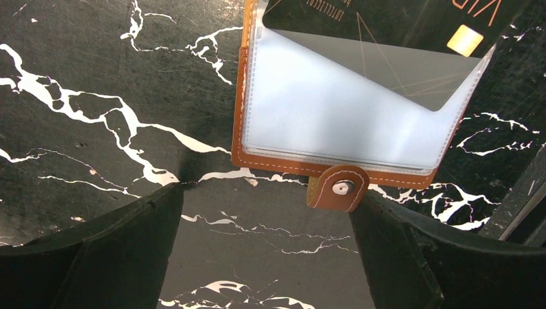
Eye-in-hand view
I need to line up with the card holder near (321, 119). How far sideways? right: 1.0 inches
Operator check: the snap-tab strap near (336, 190) left or right of TCP? right
how far left-right is the dark card near (412, 43) relative to the hand right: 2.3 inches
What advance is still needed to bring the fingertips level with the card holder near (321, 119)? 0.4 inches
